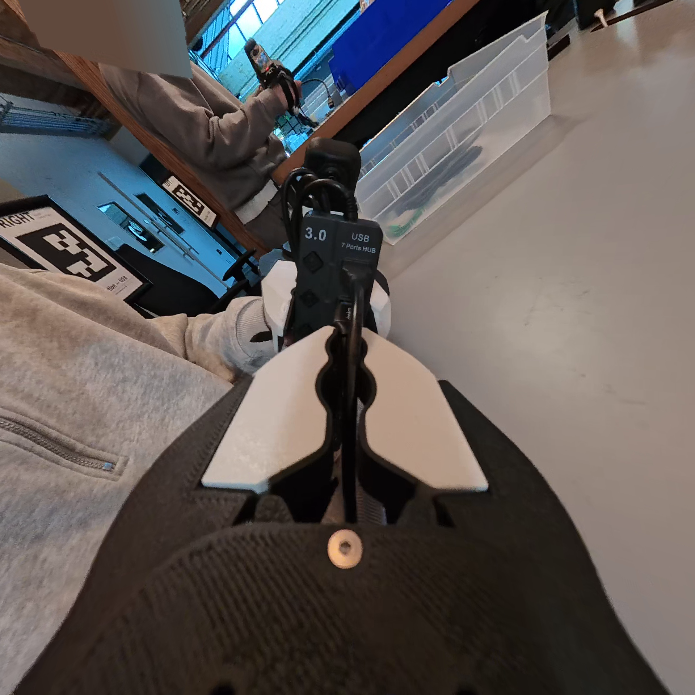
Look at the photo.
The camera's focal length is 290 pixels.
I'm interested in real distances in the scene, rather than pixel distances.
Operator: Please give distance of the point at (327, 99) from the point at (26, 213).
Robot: 87.3 centimetres.
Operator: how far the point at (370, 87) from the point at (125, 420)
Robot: 75.2 centimetres.
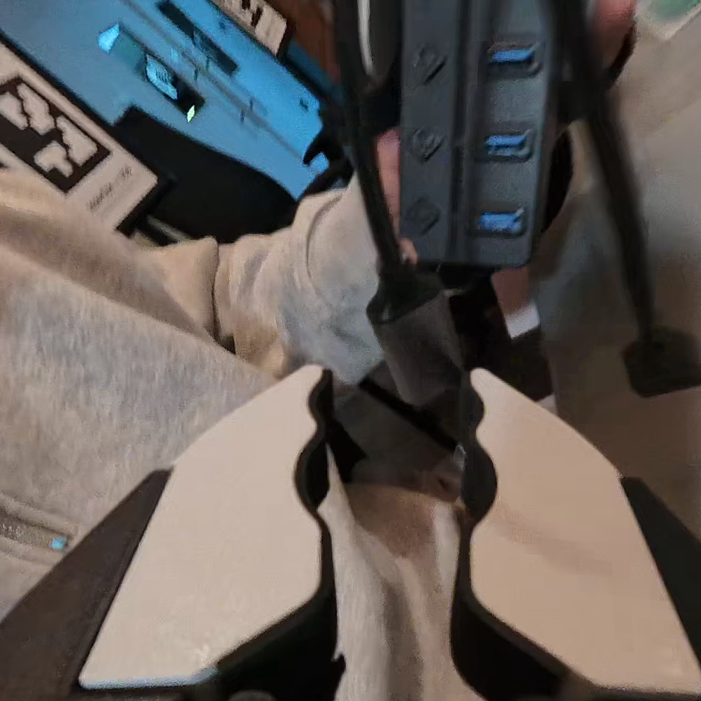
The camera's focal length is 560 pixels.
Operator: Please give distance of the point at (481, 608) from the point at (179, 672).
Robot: 3.7 centimetres.
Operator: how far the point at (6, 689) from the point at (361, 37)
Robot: 19.8 centimetres.
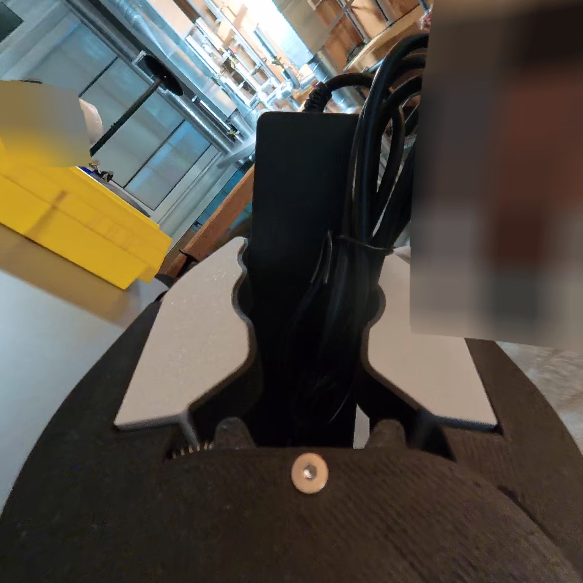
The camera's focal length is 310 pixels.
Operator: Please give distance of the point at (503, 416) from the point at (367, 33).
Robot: 381.8 centimetres.
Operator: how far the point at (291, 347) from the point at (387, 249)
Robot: 5.0 centimetres.
